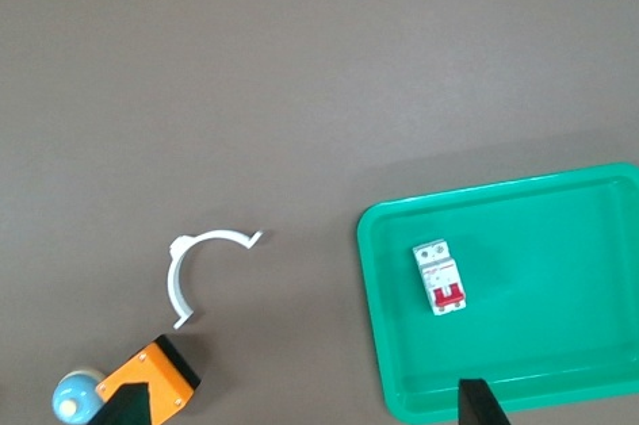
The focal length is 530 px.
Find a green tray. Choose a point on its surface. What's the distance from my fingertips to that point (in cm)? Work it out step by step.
Where the fingertips would meet: at (304, 390), depth ≈ 16.4 cm
Green tray: at (562, 322), depth ≈ 61.4 cm
Ahead = object depth − fingertip depth = 61.4 − 16.4 = 45.0 cm
Right of the fingertips ≈ 27.4 cm
Down from the fingertips ≈ 8.5 cm
Total distance = √(ahead² + right² + down²) = √(45.0² + 27.4² + 8.5²) = 53.4 cm
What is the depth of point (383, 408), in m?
0.631
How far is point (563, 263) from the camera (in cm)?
60.9
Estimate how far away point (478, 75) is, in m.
0.600
